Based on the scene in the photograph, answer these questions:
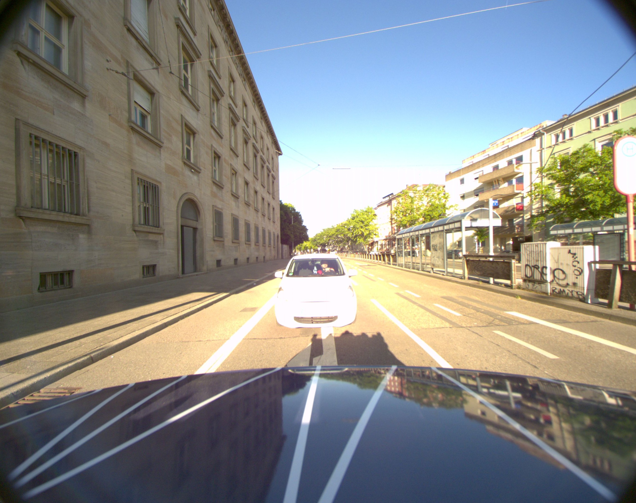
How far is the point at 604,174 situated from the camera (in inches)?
760

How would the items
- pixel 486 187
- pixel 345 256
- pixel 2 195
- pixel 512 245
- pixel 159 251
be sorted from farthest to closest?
pixel 345 256 > pixel 486 187 > pixel 512 245 > pixel 159 251 > pixel 2 195

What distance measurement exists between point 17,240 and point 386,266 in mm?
18983

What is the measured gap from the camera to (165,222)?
425 inches

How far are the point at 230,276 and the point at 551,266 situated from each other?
574 inches

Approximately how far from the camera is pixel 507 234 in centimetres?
3220

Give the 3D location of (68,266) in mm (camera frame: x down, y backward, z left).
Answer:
(363, -6607, 7408)

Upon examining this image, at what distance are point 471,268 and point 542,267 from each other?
2950mm

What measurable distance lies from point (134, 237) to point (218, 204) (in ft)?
26.4

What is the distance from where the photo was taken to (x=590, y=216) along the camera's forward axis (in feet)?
67.3

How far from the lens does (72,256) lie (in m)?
6.70

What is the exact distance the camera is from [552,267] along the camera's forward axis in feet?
19.4

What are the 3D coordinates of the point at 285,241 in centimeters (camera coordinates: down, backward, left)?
(-293, -5394, 821)

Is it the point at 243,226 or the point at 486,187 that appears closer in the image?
the point at 243,226

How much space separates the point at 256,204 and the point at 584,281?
26494 millimetres

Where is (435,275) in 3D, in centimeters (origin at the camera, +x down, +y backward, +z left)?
(117, -1205, -630)

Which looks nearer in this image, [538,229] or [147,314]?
[147,314]

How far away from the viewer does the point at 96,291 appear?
7.40m

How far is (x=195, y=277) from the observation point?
42.2 feet

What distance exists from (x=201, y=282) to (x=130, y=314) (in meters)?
5.73

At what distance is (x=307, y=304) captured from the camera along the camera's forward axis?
407 cm

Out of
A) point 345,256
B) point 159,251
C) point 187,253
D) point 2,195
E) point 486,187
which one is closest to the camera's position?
point 2,195

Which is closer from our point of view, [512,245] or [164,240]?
[164,240]
